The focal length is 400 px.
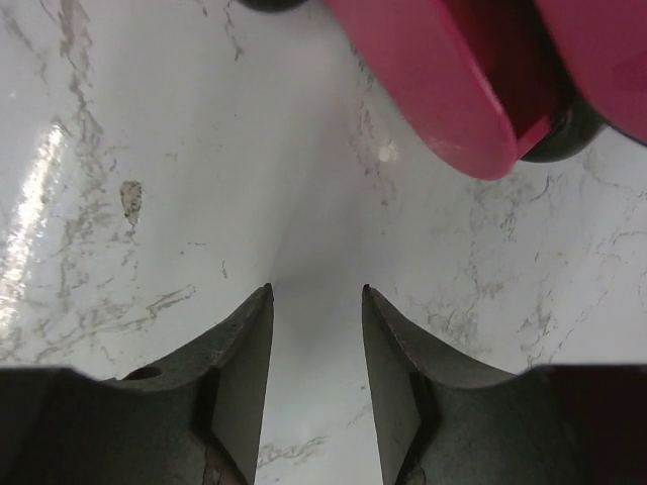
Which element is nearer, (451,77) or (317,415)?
(451,77)

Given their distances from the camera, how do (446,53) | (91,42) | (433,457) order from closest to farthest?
(433,457) < (446,53) < (91,42)

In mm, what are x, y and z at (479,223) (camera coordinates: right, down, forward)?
(69, -9, 171)

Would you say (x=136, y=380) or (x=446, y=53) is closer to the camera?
(x=136, y=380)

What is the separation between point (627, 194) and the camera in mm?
186

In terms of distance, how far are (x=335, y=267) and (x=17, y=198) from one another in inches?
4.44

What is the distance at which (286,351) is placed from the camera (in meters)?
0.164

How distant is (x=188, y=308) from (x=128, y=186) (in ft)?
0.163

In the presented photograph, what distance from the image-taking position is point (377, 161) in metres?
0.154

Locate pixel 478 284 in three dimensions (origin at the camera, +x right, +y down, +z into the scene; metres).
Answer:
(0.071, 0.019, 0.179)

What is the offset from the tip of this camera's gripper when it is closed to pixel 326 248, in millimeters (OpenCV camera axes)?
(4, -19, 8)

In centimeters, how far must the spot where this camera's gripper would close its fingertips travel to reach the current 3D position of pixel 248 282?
2.8

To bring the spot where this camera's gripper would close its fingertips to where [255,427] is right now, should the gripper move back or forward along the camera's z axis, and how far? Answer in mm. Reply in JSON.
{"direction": "back", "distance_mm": 40}

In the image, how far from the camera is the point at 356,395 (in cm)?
17.7

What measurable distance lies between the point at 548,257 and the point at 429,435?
0.506ft

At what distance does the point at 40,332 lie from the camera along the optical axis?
140 millimetres

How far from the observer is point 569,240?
18.5 cm

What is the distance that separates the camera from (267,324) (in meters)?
0.131

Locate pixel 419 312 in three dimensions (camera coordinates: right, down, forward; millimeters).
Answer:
(43, 31, 175)

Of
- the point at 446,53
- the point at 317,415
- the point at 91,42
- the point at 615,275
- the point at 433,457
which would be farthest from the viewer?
the point at 615,275

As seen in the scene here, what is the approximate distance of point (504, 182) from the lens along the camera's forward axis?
16.9cm

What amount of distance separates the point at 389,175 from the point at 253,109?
5.8cm

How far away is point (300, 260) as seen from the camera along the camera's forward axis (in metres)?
0.156

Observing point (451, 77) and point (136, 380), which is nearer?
point (136, 380)

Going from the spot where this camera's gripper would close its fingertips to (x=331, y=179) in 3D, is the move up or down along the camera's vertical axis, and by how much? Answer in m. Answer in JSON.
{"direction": "up", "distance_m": 0.045}

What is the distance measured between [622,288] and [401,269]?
12.4cm

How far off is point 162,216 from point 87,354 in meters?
0.059
